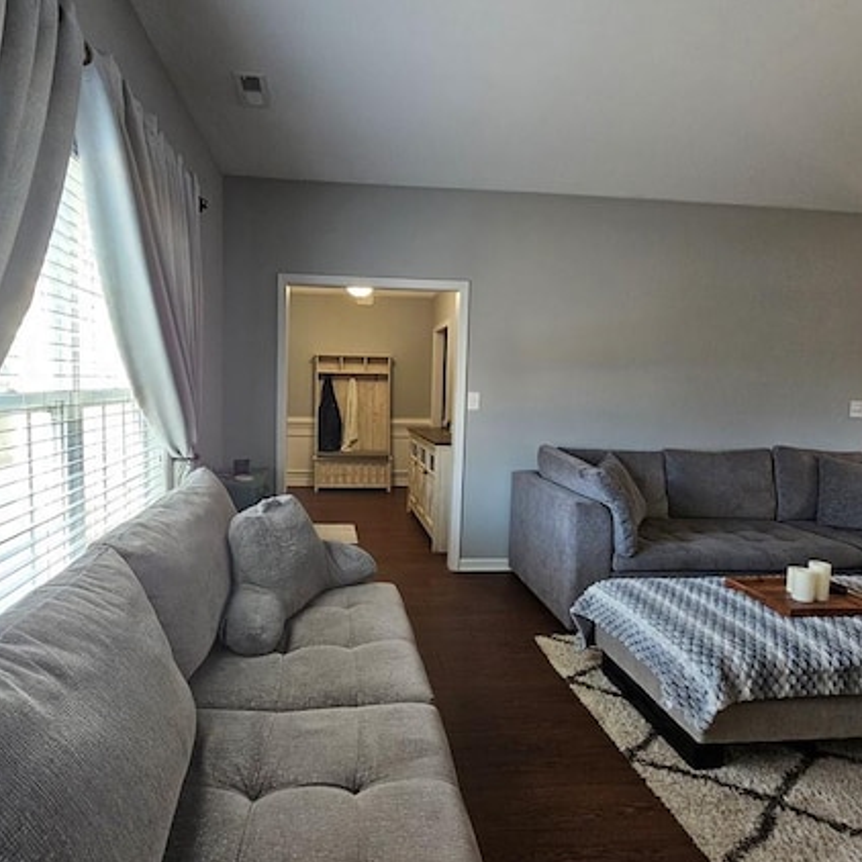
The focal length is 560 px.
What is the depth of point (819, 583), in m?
2.088
